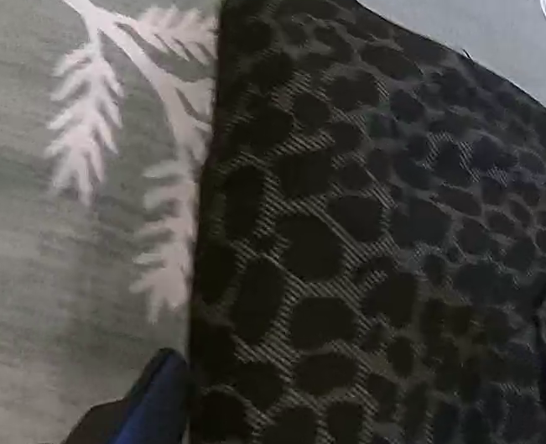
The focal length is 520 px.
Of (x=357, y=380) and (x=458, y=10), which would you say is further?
(x=458, y=10)

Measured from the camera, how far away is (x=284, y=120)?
11.1 cm

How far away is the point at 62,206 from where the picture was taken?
0.12 metres

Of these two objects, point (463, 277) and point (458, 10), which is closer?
point (463, 277)

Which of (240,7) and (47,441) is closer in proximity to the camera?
(47,441)

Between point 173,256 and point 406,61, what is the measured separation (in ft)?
0.25

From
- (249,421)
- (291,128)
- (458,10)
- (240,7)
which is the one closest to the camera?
(249,421)

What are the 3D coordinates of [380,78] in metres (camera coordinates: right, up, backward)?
(0.026, 0.035, -0.121)

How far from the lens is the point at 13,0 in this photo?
0.398 ft

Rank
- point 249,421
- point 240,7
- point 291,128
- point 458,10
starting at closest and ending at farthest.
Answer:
point 249,421, point 291,128, point 240,7, point 458,10

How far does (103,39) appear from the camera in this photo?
132 millimetres

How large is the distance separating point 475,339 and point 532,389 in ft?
0.08

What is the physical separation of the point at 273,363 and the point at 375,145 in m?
0.05

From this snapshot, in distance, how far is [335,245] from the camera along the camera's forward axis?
0.334ft

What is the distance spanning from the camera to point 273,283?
9.9cm

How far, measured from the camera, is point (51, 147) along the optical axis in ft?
0.38

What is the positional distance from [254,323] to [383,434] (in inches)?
1.27

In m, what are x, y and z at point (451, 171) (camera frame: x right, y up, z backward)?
(0.043, 0.012, -0.120)

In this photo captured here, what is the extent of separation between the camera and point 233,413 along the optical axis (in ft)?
0.30

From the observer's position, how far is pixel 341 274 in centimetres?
10.0

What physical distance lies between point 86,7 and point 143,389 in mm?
104

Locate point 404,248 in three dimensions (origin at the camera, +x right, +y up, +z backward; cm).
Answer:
(2.8, -0.6, -10.7)
